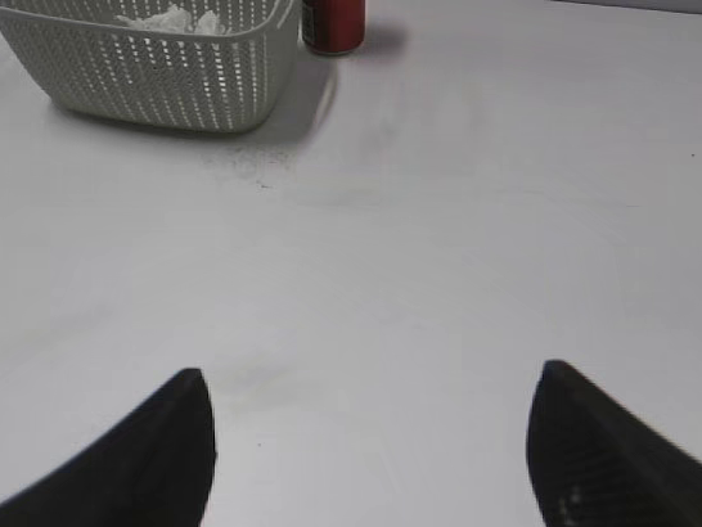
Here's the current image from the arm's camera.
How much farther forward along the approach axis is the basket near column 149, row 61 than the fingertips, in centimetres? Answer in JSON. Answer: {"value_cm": 33.3}
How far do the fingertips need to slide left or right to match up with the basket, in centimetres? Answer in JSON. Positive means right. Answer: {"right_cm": -13.8}
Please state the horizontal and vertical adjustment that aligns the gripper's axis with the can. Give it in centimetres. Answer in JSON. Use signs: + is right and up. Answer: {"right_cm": -2.3, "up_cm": 5.3}
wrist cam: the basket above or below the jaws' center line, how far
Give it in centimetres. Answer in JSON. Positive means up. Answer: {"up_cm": 3.6}
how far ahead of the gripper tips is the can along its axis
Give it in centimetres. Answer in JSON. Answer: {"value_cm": 43.2}
